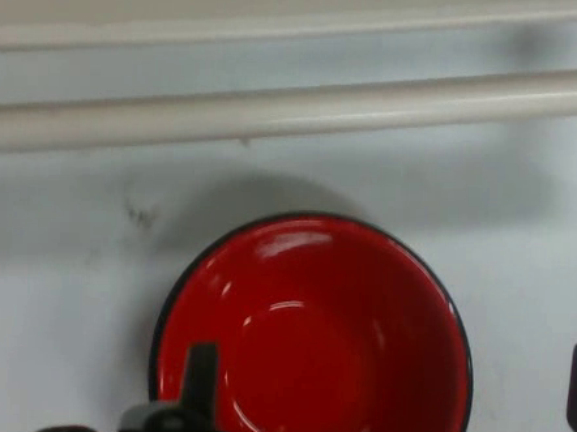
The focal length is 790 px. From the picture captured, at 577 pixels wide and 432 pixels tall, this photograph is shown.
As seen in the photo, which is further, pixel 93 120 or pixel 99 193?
pixel 99 193

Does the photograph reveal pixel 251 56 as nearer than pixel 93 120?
No

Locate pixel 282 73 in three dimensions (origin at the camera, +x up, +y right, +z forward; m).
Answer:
(0.087, -0.004, 0.482)

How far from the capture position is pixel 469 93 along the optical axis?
1.244 feet

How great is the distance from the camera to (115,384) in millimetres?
432

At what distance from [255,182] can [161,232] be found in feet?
0.206

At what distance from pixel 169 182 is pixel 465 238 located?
17.8cm

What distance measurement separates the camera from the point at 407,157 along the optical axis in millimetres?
480

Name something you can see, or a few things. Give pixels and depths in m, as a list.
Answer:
- empty red bowl (310,346): 0.441 m

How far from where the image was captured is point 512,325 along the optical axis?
46.5 cm

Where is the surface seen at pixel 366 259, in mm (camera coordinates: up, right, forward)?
(-23, 42, 425)

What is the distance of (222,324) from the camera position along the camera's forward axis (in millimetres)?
420

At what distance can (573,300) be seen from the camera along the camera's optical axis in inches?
18.57

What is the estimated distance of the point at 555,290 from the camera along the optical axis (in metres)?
0.472

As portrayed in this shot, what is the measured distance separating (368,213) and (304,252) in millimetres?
62

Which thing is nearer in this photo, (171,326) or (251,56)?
(171,326)

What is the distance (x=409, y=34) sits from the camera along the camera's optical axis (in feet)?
1.624

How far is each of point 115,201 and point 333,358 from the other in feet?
0.505
